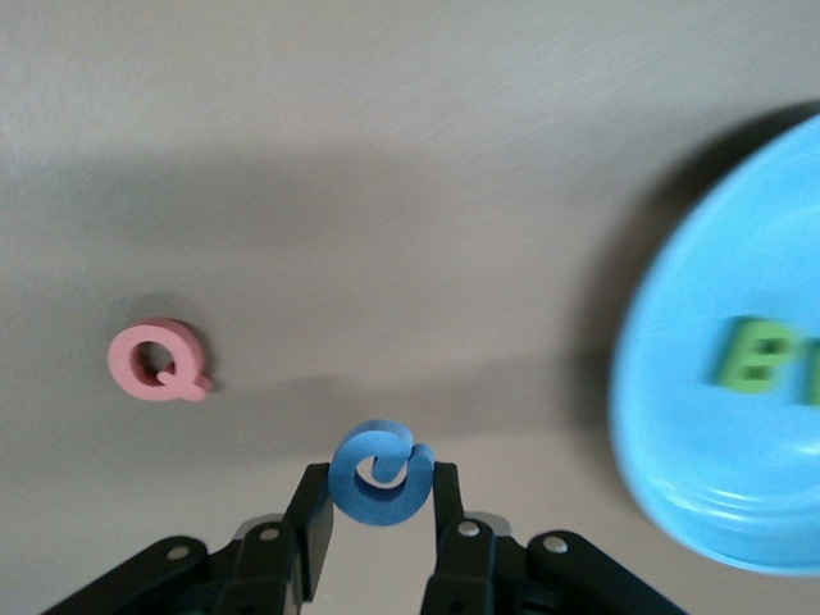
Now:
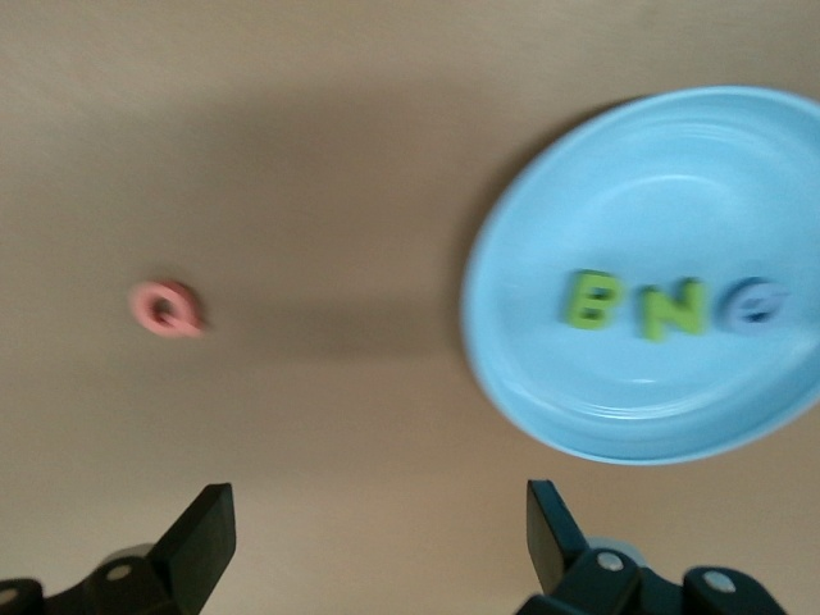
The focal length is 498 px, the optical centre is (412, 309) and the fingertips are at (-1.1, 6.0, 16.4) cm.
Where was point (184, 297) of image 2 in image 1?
[189, 344]
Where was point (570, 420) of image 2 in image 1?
[715, 517]
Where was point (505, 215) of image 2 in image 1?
[684, 246]
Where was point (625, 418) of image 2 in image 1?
[781, 510]
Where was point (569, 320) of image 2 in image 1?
[726, 382]
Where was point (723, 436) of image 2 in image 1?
out of view
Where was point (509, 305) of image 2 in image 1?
[652, 362]
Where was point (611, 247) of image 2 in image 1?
[783, 287]
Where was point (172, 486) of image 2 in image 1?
out of view
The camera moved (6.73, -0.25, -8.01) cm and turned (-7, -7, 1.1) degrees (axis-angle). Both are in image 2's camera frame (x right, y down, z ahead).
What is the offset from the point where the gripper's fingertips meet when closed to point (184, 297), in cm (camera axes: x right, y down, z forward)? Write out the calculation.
Match in image 1: (189, 344)
Lens distortion: small
Corrected for the turn = (189, 344) rotated by (7, 7, -1.1) degrees = (259, 286)
Disparity in x = 259 − 184 = 75 px
Pixels from centre = 259 − 412 = -153 px
Depth = (focal length × move right − pixels from centre × move ahead) ÷ disparity = (498 × 6.73 − (-153) × (-8.01)) ÷ 75 = (3351.54 − 1225.53) ÷ 75 = 2126.01 ÷ 75 = 28.3 cm
Right of the camera = (x − centre x) × depth ÷ focal length = (184 − 412) × 28.3 ÷ 498 = -13.0 cm
Down from the camera = (y − centre y) × depth ÷ focal length = (297 − 309) × 28.3 ÷ 498 = -0.7 cm
Offset = (right, down, depth) − fingertips = (-13.0, -0.7, 28.3) − (-1.1, 6.0, 16.4) = (-11.9, -6.7, 11.9) cm
Between the fingers? no
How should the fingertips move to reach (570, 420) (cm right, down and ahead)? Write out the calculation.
Match in image 1: (715, 517)
Lens distortion: small
Corrected for the turn = (715, 517) rotated by (7, 7, -1.1) degrees = (793, 457)
Disparity in x = 793 − 570 = 223 px
Pixels from centre = 793 − 412 = 381 px
Depth = (focal length × move right − pixels from centre × move ahead) ÷ disparity = (498 × 6.73 − 381 × (-8.01)) ÷ 223 = (3351.54 − (-3051.81)) ÷ 223 = 6403.35 ÷ 223 = 28.7 cm
Right of the camera = (x − centre x) × depth ÷ focal length = (570 − 412) × 28.7 ÷ 498 = 9.1 cm
Down from the camera = (y − centre y) × depth ÷ focal length = (420 − 309) × 28.7 ÷ 498 = 6.4 cm
Offset = (right, down, depth) − fingertips = (9.1, 6.4, 28.7) − (-1.1, 6.0, 16.4) = (10.2, 0.4, 12.3) cm
Between the fingers? no
